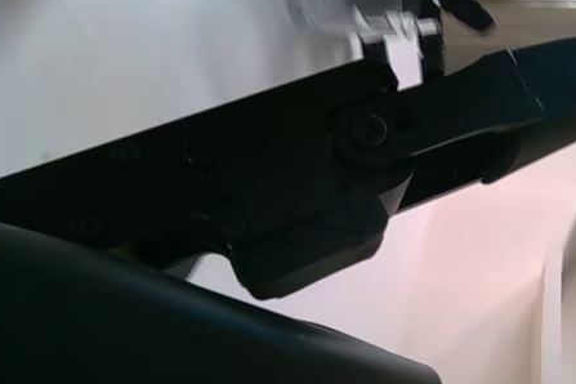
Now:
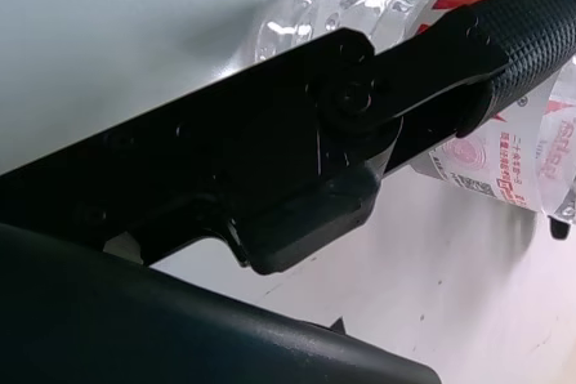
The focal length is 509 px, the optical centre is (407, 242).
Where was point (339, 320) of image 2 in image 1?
hidden
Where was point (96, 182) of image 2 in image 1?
on the gripper
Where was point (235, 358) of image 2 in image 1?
on the gripper
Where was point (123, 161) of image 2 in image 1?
on the gripper
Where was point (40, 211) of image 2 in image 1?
on the gripper
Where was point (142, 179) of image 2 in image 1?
on the gripper
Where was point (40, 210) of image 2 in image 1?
on the gripper
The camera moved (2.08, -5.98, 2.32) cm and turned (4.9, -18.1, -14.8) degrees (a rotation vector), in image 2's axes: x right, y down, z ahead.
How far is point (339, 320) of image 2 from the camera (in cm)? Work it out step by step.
Match in image 1: hidden, so can't triangulate
Depth by eye ≈ 29.9 cm
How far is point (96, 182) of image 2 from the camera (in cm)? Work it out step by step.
Match in image 1: it moves with the camera, so can't triangulate
Depth by eye ≈ 6.5 cm
